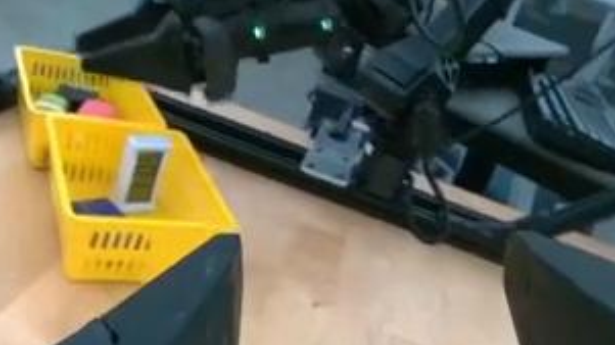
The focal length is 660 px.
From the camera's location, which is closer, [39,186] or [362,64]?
[39,186]

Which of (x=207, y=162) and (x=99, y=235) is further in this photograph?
(x=207, y=162)

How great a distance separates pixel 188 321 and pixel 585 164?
88.7 centimetres

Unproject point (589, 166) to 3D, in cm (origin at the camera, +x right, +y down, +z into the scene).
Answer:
(37.4, -0.9, 87.4)

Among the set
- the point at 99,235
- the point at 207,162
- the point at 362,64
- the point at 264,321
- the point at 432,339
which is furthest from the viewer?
the point at 207,162

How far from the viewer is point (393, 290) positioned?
55.8 centimetres

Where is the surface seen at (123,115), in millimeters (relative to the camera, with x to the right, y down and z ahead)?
(-177, -56, 637)

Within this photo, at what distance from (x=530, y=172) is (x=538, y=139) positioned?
0.155ft

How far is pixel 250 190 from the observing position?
0.642 meters

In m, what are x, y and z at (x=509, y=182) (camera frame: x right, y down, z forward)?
(0.296, 0.014, 0.970)

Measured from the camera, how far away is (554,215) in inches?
25.98

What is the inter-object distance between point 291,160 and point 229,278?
1.976 feet

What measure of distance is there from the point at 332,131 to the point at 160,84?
0.321 meters

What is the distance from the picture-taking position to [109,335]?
0.072 metres

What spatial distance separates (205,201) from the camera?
48.7 cm

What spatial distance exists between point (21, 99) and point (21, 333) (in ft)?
0.844

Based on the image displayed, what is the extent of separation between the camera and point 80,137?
1.727 ft

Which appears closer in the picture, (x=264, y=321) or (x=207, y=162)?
(x=264, y=321)

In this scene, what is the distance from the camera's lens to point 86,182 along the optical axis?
0.541 meters

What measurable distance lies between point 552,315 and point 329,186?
0.588 metres

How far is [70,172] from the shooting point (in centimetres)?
53.5

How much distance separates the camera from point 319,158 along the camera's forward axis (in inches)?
28.03

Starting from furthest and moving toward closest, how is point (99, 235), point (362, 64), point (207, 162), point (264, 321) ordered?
point (207, 162) → point (362, 64) → point (264, 321) → point (99, 235)
